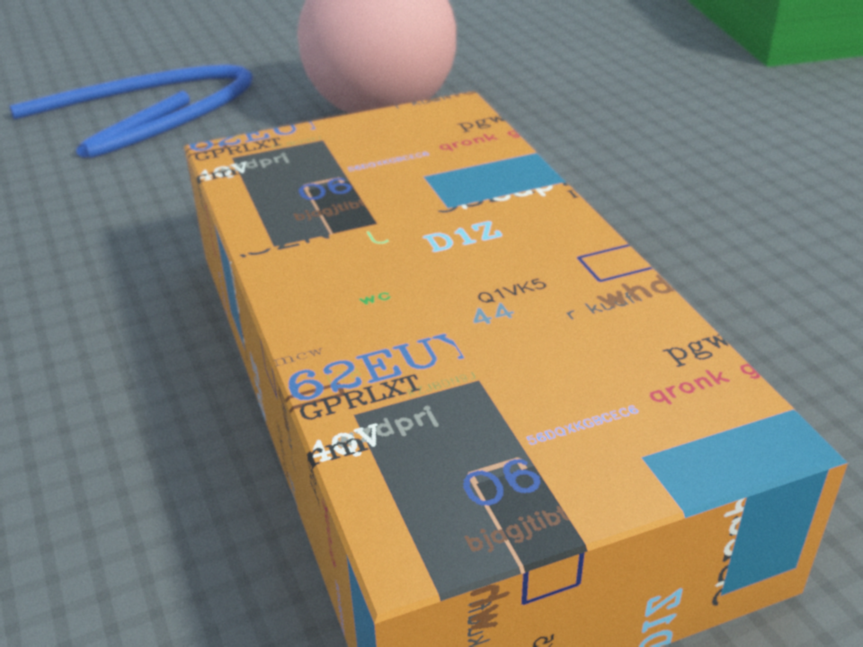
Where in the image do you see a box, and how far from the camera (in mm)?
(496, 393), 185 mm

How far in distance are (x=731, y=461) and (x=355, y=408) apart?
0.224 ft

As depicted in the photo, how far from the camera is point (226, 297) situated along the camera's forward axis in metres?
0.26

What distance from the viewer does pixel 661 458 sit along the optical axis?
17.1cm

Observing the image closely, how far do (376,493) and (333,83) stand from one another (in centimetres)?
20.5

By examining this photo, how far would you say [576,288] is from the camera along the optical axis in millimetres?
211

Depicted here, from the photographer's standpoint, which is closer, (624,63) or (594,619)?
(594,619)

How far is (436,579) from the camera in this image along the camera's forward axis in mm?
152

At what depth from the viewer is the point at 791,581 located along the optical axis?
188 millimetres

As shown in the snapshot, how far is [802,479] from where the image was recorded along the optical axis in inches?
6.60

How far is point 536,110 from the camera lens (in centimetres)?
36.6

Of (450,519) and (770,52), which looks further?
(770,52)

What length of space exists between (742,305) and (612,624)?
0.12m

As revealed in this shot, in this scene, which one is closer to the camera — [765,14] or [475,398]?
[475,398]

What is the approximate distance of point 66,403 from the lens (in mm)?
243

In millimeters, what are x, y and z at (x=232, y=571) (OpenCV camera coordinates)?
(-41, 51, 201)

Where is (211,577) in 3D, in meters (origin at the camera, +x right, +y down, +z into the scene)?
(-0.045, 0.052, 0.200)

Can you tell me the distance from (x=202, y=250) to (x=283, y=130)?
48 mm
